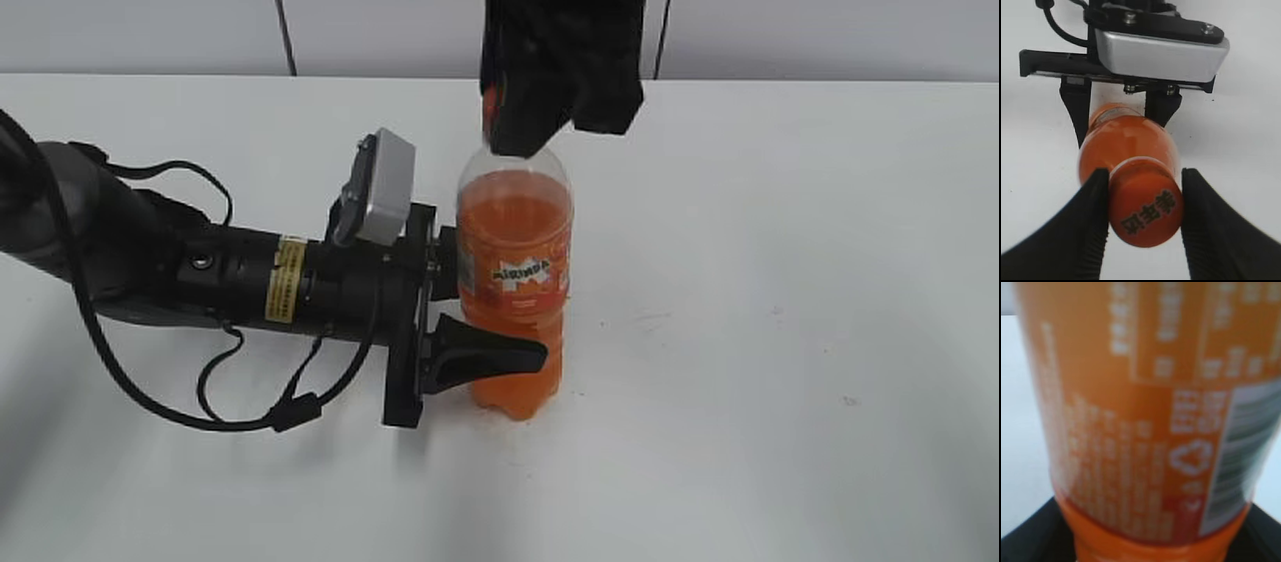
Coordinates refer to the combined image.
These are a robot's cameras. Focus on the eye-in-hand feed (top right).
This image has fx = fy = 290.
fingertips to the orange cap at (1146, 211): 1.9 centimetres
